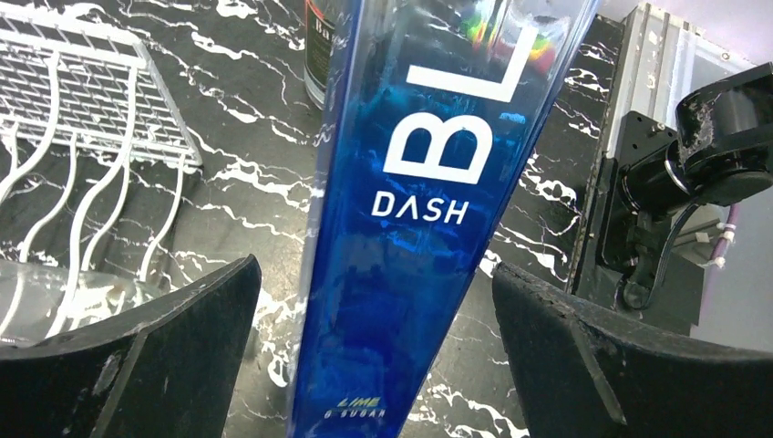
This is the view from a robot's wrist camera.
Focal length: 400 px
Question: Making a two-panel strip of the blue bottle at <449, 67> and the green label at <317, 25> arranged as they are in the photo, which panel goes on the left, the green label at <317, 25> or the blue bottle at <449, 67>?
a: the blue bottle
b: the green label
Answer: b: the green label

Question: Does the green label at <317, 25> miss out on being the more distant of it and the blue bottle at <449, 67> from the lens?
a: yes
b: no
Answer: b: no

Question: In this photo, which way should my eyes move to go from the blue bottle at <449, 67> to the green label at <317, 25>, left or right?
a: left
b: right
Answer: a: left

